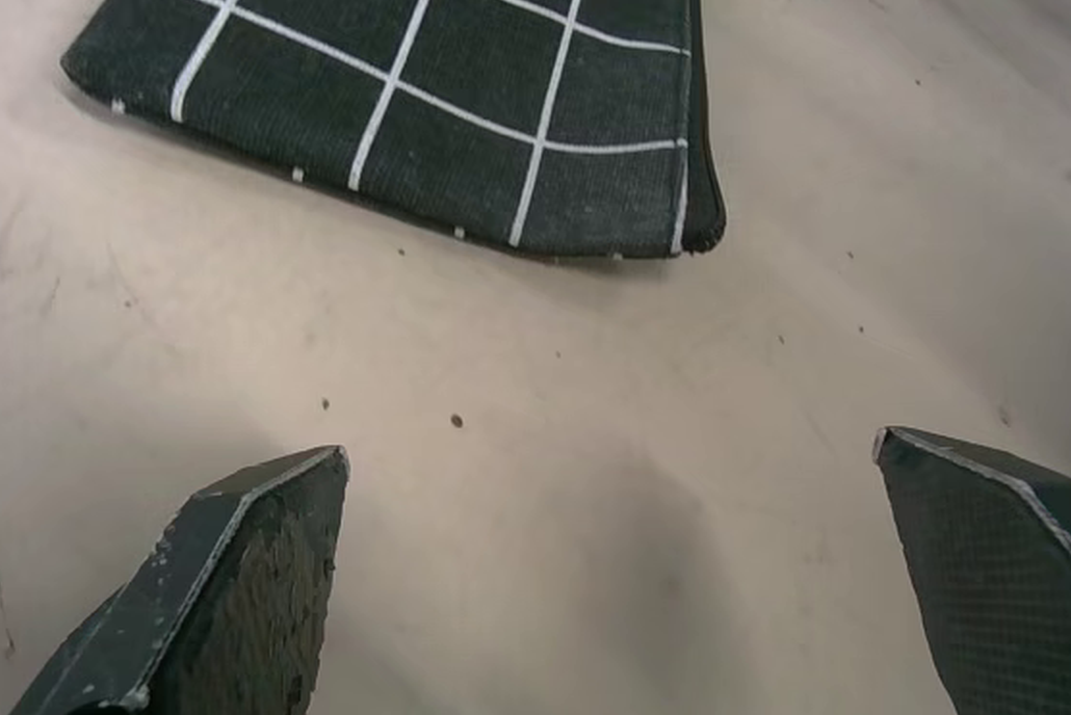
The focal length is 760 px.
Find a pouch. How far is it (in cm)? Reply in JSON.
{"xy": [430, 101], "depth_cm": 15.1}
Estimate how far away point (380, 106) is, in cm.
14.6
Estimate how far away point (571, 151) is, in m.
0.158
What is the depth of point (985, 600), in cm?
7.4
